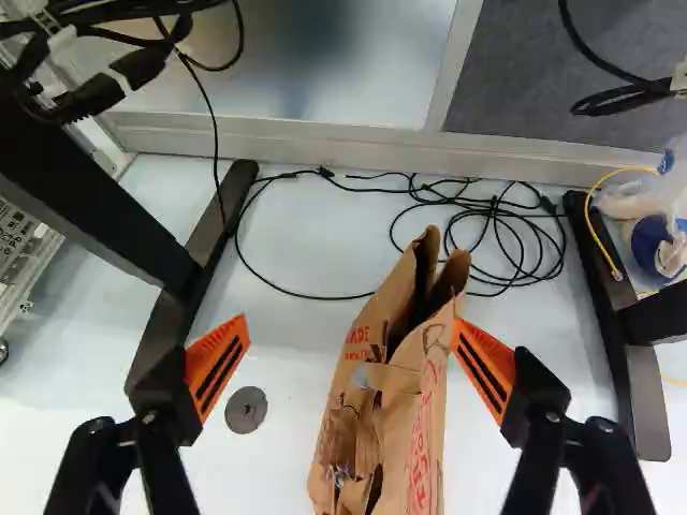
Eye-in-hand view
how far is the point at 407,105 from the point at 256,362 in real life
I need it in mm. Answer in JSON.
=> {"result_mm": 644}
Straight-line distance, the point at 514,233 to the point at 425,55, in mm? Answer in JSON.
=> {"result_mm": 446}
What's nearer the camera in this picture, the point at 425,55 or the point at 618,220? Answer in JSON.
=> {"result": "point at 425,55"}
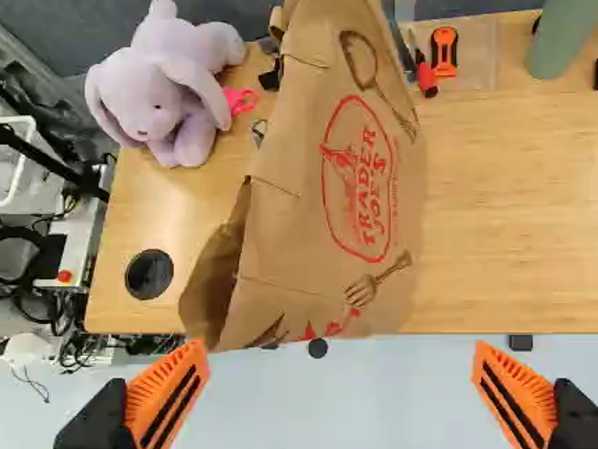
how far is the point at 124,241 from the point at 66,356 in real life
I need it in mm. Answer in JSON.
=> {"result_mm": 544}
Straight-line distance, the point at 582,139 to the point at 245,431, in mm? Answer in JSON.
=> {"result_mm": 1251}
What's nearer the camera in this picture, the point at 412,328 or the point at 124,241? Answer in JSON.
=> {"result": "point at 412,328"}
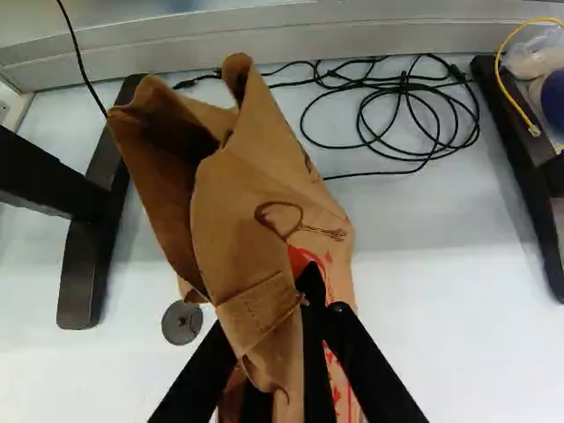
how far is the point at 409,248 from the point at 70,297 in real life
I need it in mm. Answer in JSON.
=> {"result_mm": 631}
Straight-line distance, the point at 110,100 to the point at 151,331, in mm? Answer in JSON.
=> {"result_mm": 595}
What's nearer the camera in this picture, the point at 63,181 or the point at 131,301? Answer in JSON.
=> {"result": "point at 63,181"}
